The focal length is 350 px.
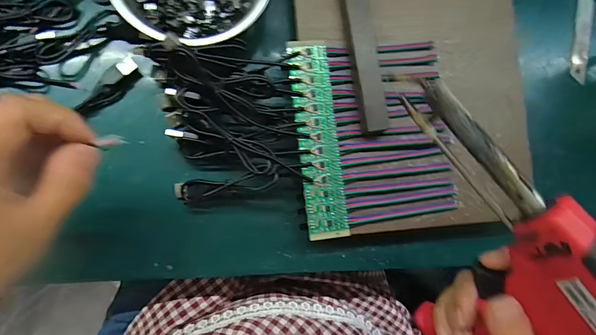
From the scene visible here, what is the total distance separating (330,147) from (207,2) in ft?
0.567

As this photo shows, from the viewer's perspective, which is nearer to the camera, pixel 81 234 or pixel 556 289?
pixel 556 289

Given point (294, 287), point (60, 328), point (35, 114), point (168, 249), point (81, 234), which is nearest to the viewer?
point (35, 114)

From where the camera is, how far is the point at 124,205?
292mm

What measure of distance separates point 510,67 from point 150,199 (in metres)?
0.337

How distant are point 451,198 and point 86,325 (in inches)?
19.92

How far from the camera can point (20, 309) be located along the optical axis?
0.492 metres

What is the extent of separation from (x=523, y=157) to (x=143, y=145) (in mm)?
334

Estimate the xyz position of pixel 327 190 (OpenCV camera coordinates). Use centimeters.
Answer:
(2.5, 1.9, 29.3)

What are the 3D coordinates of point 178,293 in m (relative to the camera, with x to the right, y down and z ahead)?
(-0.121, 0.128, 0.359)

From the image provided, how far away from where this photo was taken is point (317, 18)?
0.304 m

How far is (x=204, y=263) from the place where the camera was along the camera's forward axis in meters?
0.309

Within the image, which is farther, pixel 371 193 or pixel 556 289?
pixel 371 193

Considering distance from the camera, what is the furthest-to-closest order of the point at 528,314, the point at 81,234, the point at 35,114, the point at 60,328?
1. the point at 60,328
2. the point at 81,234
3. the point at 528,314
4. the point at 35,114

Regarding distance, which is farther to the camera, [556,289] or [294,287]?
[294,287]

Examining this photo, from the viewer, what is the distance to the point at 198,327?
1.111 feet

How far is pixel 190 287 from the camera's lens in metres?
0.360

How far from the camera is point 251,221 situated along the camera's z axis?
1.060 ft

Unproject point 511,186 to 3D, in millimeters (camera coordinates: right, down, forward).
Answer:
(112, 10, 185)

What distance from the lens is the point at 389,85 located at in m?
0.295

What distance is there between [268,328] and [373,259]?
116 mm

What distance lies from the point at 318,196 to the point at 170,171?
0.133 metres

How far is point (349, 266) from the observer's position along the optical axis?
32.6cm
